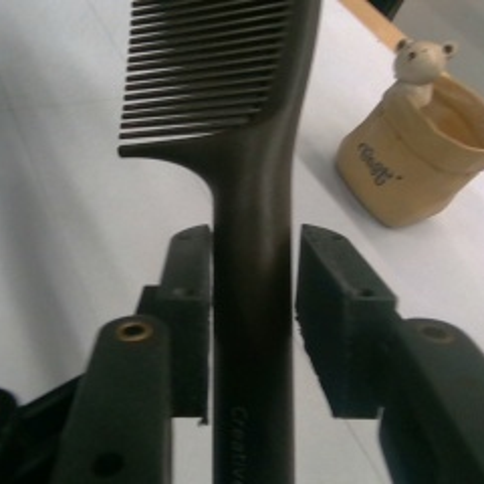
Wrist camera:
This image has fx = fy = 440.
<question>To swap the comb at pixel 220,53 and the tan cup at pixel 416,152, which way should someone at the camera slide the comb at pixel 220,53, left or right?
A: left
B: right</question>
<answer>B</answer>
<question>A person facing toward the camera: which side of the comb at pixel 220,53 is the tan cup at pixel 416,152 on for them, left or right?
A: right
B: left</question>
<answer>B</answer>
